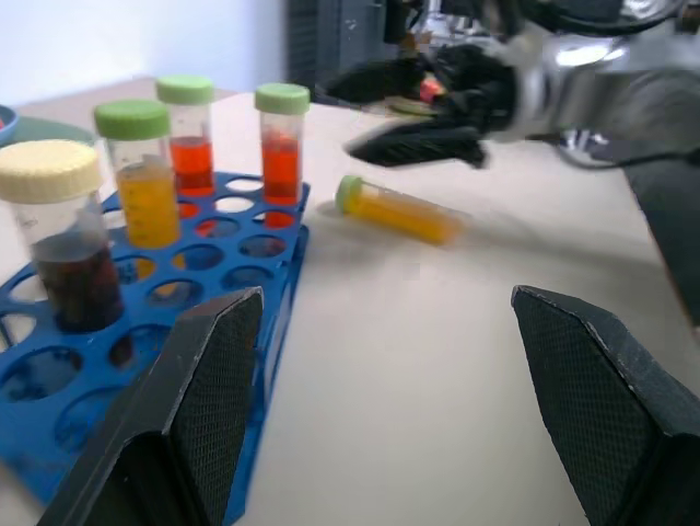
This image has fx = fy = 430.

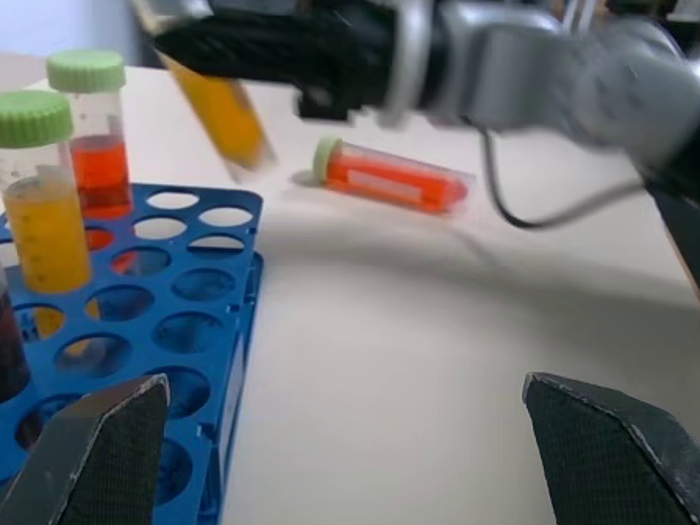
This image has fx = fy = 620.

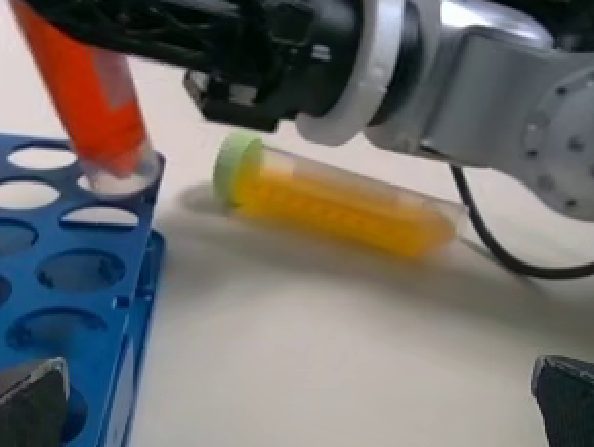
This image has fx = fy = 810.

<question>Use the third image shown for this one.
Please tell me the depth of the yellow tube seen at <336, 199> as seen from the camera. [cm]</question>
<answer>37.1 cm.</answer>
